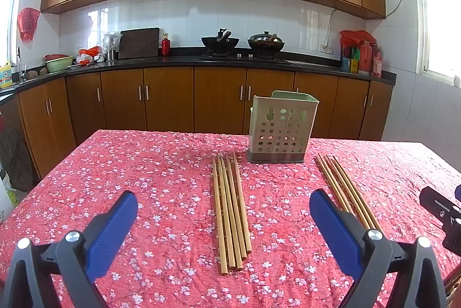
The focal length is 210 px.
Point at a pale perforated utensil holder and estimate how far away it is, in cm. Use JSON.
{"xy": [282, 119], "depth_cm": 39.8}
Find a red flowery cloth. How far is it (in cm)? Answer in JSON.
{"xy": [164, 288], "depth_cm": 17.5}
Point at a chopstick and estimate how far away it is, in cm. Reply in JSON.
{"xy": [215, 177], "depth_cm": 37.7}
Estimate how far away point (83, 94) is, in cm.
142.2
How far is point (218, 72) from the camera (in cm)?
145.3
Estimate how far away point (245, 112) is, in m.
1.587
